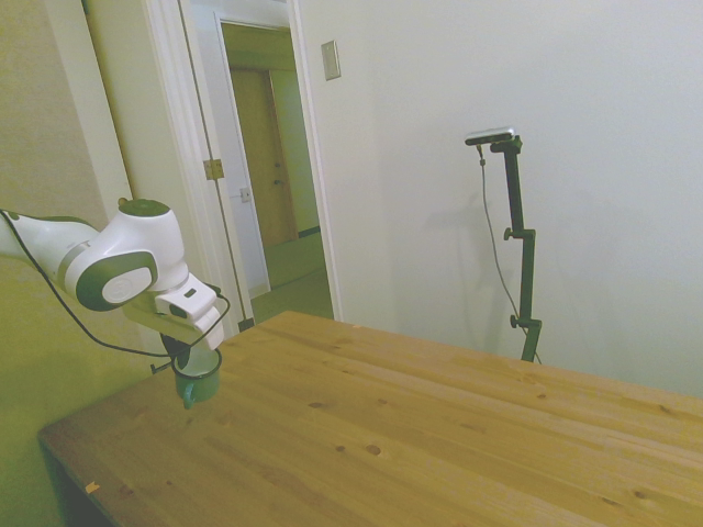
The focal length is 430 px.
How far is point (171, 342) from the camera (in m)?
0.783
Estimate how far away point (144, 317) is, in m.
0.766
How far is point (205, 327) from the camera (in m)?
0.707
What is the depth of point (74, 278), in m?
0.570
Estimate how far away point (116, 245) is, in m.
0.593
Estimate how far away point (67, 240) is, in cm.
60.2
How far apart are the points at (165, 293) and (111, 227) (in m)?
0.133
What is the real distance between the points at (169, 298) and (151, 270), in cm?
7.5
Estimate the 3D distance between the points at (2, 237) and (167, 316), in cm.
25.8
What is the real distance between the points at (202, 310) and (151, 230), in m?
0.153
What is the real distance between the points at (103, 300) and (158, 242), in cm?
10.9
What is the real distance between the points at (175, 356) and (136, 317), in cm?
9.9
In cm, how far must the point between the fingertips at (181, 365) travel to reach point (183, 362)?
1.7
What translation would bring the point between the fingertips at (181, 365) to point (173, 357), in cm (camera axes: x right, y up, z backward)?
-0.7, 2.0, 2.3
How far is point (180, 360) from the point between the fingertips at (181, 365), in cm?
3.3
